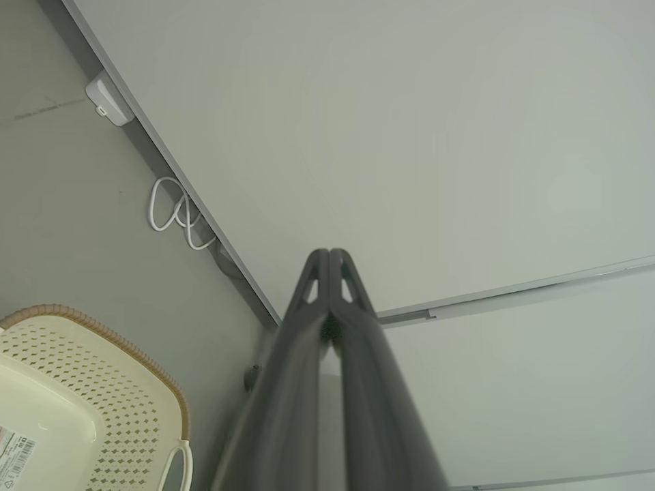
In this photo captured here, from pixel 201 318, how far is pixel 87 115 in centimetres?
48.2

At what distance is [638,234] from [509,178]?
0.344 meters

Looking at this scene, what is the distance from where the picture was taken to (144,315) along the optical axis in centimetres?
65.3

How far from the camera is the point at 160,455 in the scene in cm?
46.1

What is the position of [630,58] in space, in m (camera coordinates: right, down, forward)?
(0.514, -0.319, 0.515)

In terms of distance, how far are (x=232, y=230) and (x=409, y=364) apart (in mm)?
671

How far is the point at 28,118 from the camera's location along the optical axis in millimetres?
527

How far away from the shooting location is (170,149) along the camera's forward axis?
2.329 ft

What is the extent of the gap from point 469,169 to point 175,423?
26.64 inches

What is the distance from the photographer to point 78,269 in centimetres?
55.4

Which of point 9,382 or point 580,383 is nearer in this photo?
point 9,382

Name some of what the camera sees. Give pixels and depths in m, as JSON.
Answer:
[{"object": "basket", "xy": [126, 402], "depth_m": 0.492}]

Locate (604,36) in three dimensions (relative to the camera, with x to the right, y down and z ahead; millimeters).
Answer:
(457, -346, 503)

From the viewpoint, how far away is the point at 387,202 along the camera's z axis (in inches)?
28.82

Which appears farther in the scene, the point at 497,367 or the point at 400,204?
the point at 497,367

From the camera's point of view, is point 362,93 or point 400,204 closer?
point 362,93

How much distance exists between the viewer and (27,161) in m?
0.512

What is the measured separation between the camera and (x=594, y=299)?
80.7 centimetres
